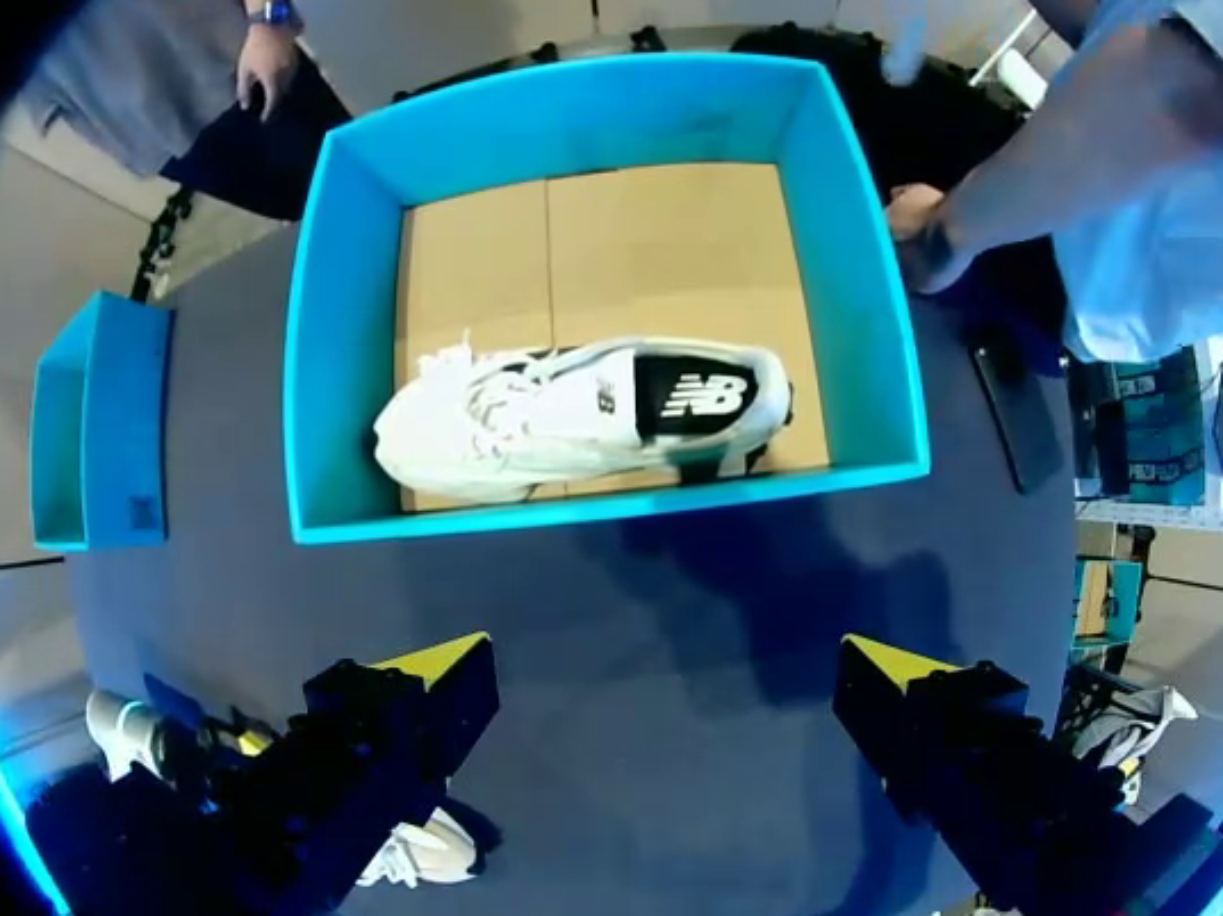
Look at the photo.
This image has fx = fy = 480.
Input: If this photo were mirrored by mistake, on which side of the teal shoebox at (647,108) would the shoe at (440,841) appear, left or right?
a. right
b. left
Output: a.
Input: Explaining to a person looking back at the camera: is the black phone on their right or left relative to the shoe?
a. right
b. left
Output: b.
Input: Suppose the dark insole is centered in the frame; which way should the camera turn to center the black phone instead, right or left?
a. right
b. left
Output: a.
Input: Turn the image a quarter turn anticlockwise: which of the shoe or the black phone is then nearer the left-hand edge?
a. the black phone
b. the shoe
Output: a.
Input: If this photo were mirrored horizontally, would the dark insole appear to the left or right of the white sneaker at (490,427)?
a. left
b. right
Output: a.
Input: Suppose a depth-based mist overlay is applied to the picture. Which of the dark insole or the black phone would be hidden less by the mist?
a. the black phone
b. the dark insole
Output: b.
